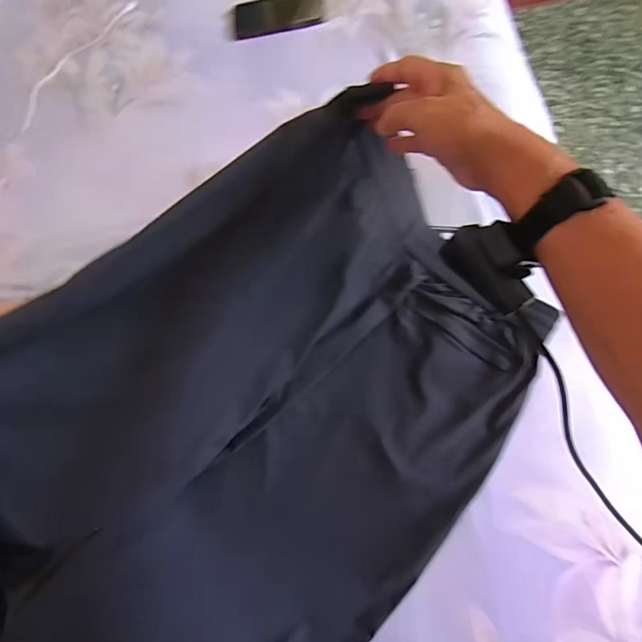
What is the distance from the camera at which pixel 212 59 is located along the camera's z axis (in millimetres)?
700

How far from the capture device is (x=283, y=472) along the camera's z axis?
47.6cm

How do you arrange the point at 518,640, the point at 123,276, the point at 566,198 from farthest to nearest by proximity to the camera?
1. the point at 518,640
2. the point at 123,276
3. the point at 566,198

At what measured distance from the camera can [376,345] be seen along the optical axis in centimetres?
51.8

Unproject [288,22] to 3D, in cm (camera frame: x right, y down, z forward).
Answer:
(-5.6, -49.2, 71.0)

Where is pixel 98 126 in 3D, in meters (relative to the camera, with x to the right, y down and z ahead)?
(-0.361, -0.313, 0.667)

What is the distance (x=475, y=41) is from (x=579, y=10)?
0.957m

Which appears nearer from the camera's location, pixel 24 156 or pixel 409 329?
pixel 409 329

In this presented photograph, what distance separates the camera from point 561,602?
0.415 meters

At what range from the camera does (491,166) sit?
0.294 m

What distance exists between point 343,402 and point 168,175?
0.454 m

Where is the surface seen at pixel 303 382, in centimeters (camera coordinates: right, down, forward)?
(-2.3, 7.6, 50.2)

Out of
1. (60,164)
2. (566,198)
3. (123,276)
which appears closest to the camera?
(566,198)

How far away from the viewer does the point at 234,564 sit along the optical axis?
16.78 inches

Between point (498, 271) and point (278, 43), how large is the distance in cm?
62.0

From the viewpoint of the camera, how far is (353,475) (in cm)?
47.4

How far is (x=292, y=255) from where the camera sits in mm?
454

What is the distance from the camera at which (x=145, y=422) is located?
0.439 m

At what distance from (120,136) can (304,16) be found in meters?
0.361

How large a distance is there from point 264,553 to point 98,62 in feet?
2.647

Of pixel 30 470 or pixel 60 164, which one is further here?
pixel 60 164

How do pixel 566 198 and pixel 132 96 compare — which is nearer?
pixel 566 198

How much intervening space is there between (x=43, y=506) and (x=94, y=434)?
0.079 metres
